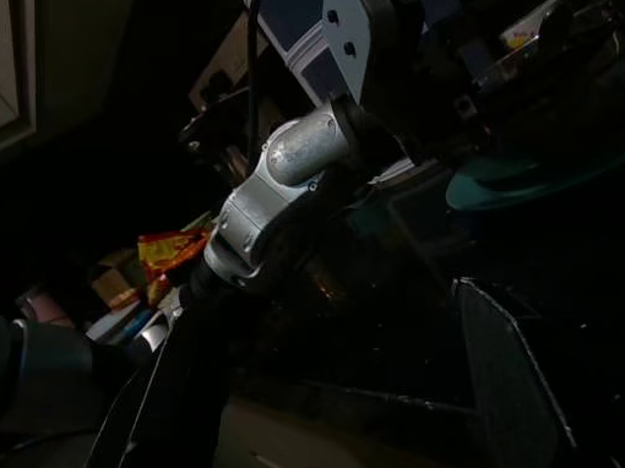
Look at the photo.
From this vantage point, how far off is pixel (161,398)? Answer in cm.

7.4 cm

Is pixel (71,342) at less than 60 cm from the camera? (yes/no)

yes

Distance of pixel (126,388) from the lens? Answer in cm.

7.8 cm

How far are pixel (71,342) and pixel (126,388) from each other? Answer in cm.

30.5 cm

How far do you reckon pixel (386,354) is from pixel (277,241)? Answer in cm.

9.7 cm

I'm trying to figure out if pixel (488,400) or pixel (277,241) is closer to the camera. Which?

pixel (488,400)

